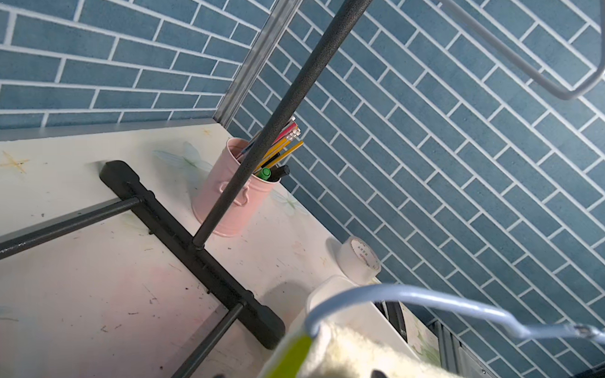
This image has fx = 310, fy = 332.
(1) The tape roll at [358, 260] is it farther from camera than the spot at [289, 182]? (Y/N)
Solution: N
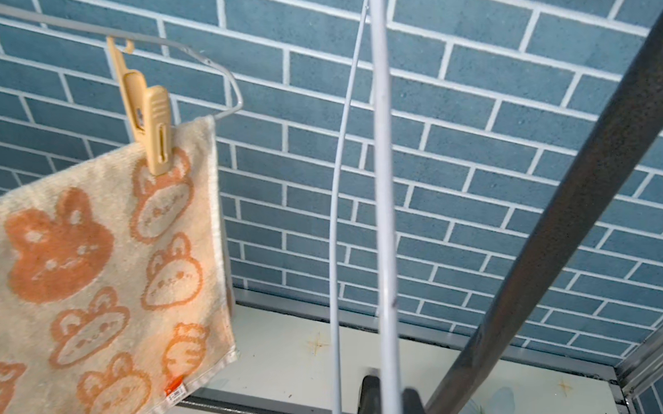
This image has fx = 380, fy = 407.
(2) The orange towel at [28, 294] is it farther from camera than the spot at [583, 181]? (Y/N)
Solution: Y
